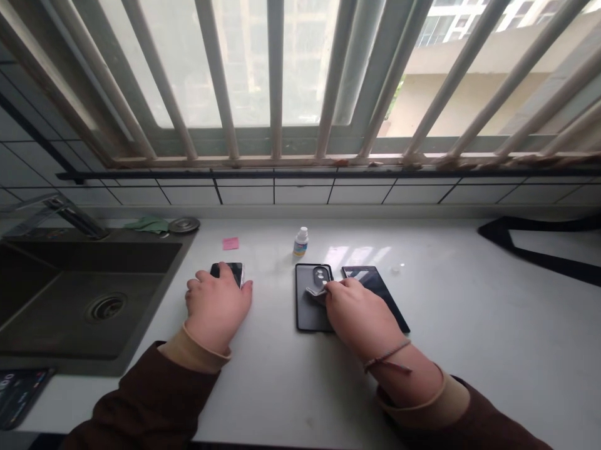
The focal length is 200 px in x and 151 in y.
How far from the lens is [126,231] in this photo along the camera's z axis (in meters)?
0.50

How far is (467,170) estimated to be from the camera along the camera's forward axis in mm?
536

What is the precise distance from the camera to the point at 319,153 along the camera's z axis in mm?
473

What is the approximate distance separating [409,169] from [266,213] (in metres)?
0.38

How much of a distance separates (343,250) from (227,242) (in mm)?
293

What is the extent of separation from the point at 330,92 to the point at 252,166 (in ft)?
0.76

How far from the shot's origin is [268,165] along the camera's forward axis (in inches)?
18.59

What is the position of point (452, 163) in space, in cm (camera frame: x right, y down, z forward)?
(33.2, -18.4, 50.8)

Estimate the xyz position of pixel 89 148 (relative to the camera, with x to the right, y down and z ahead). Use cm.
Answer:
(-46.4, -22.9, 37.7)

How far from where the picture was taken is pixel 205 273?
349 millimetres

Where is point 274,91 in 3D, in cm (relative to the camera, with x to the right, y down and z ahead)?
(-4.7, -32.3, 36.2)

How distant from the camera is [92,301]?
50.7 cm

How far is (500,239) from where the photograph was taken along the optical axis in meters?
0.59

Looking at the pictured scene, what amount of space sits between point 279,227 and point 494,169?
20.90 inches

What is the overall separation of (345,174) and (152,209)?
55.6 centimetres

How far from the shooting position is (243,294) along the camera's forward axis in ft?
1.12

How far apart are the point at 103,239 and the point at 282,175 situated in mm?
545

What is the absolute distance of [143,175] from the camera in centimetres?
45.0
